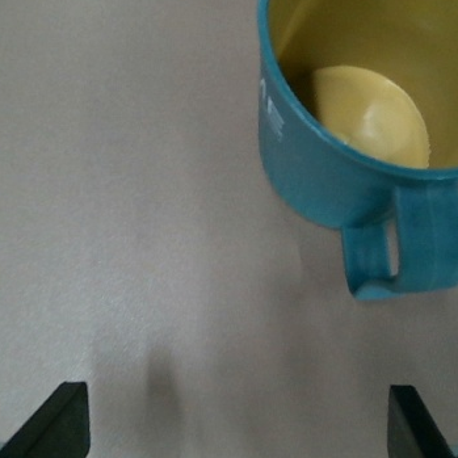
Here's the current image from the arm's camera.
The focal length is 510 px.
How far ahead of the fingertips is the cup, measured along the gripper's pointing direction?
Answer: 2.2 cm
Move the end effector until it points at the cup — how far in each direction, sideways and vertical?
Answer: Right 6.0 cm / up 12.2 cm
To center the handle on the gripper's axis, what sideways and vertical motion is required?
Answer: Right 4.8 cm / up 6.4 cm
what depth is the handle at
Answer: 12.3 cm
